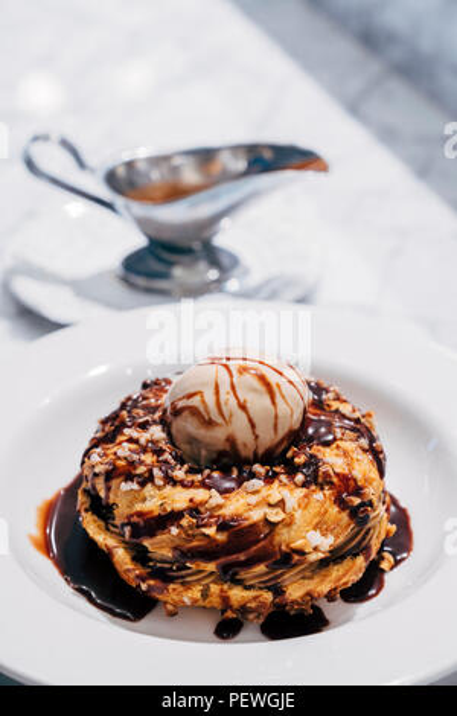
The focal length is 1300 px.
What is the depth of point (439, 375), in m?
0.565
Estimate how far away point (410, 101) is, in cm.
92.0
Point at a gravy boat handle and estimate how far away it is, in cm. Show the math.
Location: (57, 179)
Edges: (29, 139), (115, 210)
Size in the image = √((115 - 29)² + (210 - 139)²) = 112 px
Physical size ≈ 6.0 cm
Distance from the camera = focal length × physical size / size in the image = 1300 × 6.0 / 112 = 69.6 cm
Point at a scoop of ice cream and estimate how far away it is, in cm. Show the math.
Location: (236, 410)
Edges: (169, 422), (306, 395)
Size in the image = √((306 - 169)² + (422 - 395)²) = 140 px
Physical size ≈ 5.3 cm
Distance from the camera = focal length × physical size / size in the image = 1300 × 5.3 / 140 = 49.2 cm
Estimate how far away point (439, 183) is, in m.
0.796
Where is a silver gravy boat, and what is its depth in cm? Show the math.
Location: (182, 204)
Edges: (38, 177), (325, 168)
Size in the image = √((325 - 38)² + (177 - 168)²) = 287 px
Physical size ≈ 15.1 cm
Distance from the camera = focal length × physical size / size in the image = 1300 × 15.1 / 287 = 68.4 cm
